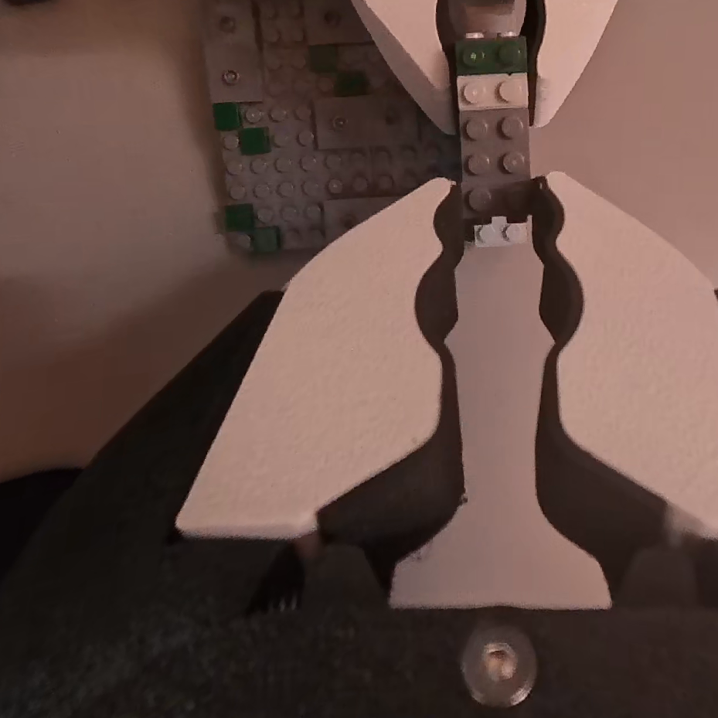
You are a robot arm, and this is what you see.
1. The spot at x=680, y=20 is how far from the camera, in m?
0.211 m
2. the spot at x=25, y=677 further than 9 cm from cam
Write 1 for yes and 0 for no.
0
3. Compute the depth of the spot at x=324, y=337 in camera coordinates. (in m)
0.091 m
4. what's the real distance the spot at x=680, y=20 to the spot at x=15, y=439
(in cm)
28.0 cm
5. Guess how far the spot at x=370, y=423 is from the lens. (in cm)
7.9 cm
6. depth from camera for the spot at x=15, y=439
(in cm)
23.2 cm
